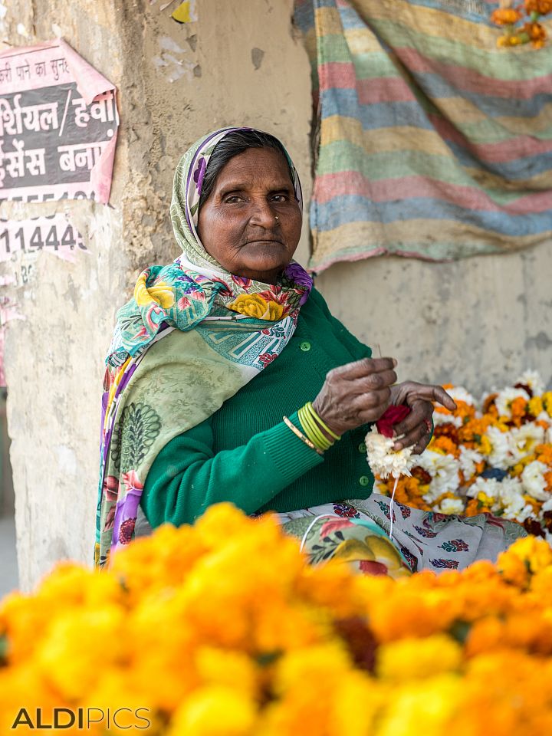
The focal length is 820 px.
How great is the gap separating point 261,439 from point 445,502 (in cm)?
184

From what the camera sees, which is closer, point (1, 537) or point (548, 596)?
point (548, 596)

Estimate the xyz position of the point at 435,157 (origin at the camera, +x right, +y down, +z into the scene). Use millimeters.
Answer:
(750, -992, 3871)

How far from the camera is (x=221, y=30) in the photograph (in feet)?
10.3

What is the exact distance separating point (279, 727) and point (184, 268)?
181 centimetres

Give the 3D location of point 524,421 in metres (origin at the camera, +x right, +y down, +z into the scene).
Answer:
(1.19, 0.26, 3.94)

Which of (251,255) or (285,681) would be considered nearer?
(285,681)

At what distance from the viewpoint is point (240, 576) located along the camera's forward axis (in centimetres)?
95

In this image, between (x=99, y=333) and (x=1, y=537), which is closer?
(x=99, y=333)

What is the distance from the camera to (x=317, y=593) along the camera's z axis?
3.60 feet

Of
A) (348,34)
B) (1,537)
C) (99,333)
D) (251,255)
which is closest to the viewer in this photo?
(251,255)

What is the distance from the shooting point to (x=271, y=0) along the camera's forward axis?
3.36 meters

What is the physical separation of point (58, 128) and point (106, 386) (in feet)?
3.83

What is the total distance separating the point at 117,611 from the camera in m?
0.98

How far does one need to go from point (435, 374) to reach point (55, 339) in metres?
1.84

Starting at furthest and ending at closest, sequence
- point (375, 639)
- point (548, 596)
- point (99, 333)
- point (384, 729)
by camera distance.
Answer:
point (99, 333) → point (548, 596) → point (375, 639) → point (384, 729)

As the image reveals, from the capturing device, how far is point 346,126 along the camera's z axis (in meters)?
3.58

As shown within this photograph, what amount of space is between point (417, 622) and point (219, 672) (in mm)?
283

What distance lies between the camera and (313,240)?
365 centimetres

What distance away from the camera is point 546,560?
55.7 inches

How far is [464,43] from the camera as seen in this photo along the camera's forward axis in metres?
3.87

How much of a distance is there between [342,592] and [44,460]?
7.79ft

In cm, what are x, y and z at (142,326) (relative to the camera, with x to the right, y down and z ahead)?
(-37, -12, 230)
